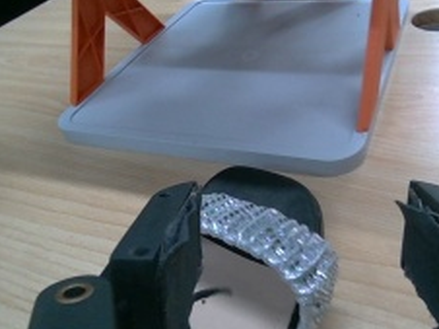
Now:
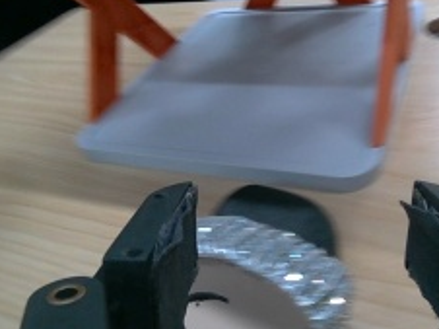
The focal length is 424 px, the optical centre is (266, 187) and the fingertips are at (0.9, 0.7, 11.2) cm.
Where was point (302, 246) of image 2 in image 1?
[285, 222]
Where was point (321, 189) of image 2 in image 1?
[306, 172]
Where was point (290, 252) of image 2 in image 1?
[273, 227]
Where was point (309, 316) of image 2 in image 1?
[296, 289]
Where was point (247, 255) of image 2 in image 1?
[232, 230]
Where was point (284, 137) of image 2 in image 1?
[270, 121]
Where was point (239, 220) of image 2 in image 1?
[224, 199]
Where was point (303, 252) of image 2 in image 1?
[286, 227]
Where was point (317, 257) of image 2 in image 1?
[300, 233]
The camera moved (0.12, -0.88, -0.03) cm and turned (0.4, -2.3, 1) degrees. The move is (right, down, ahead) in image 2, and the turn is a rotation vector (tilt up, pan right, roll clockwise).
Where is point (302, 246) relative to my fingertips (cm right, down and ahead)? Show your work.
In image 1: (285, 222)
Lens distortion: small
Without the rotation = (285, 222) rotated by (-0.4, 2.3, -1) degrees = (303, 225)
Shift in y = 225 - 246 = -21 px
Pixels from centre = 225 - 187 = 38 px
Depth = (focal length * move down - pixels from centre * move ahead) / shift = (424 * (-0.88) - 38 * (-0.03)) / (-21) = (-373.12 - (-1.14)) / (-21) = -371.98 / (-21) = 17.7 cm
Right of the camera = (x - centre x) * depth / focal length = (302 - 266) * 17.7 / 424 = 1.5 cm
Down from the camera = (y - centre y) * depth / focal length = (246 - 187) * 17.7 / 424 = 2.5 cm
From the fingertips = (right, down, depth) - fingertips = (1.5, 2.5, 17.7) - (0.9, 0.7, 11.2) = (0.6, 1.8, 6.5) cm
Would the fingertips close on that exact spot? no
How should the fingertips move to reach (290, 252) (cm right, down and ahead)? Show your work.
In image 1: (273, 227)
Lens distortion: small
Without the rotation = (273, 227) rotated by (-0.4, 2.3, -1) degrees = (291, 230)
Shift in y = 230 - 252 = -22 px
Pixels from centre = 230 - 187 = 43 px
Depth = (focal length * move down - pixels from centre * move ahead) / shift = (424 * (-0.88) - 43 * (-0.03)) / (-22) = (-373.12 - (-1.29)) / (-22) = -371.83 / (-22) = 16.9 cm
Right of the camera = (x - centre x) * depth / focal length = (290 - 266) * 16.9 / 424 = 1.0 cm
Down from the camera = (y - centre y) * depth / focal length = (252 - 187) * 16.9 / 424 = 2.6 cm
From the fingertips = (right, down, depth) - fingertips = (1.0, 2.6, 16.9) - (0.9, 0.7, 11.2) = (0.1, 1.9, 5.7) cm
Would the fingertips close on that exact spot? no
